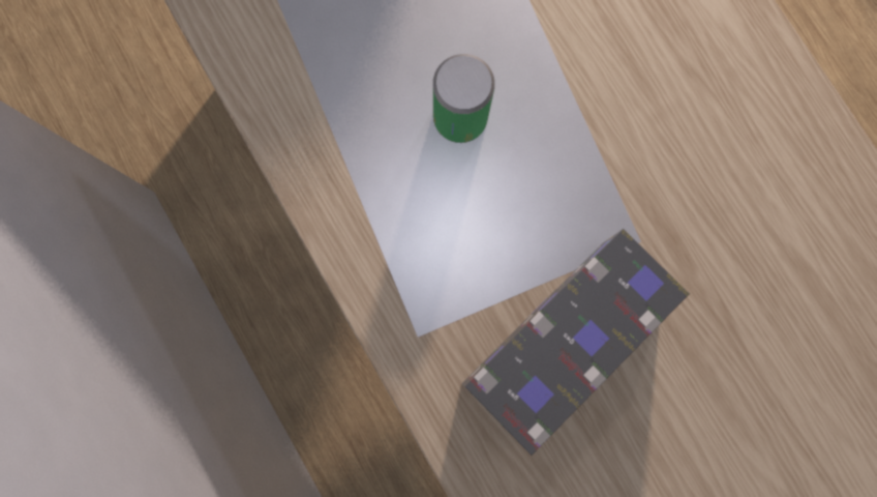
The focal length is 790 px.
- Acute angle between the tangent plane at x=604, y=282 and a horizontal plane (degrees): 0°
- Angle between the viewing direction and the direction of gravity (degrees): 8°
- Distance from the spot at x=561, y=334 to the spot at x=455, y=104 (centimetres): 26.3 cm
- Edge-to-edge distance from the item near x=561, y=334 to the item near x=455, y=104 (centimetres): 19.3 cm
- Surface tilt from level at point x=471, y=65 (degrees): 0°
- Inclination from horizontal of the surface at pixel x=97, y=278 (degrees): 90°
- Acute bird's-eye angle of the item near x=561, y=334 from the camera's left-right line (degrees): 44°
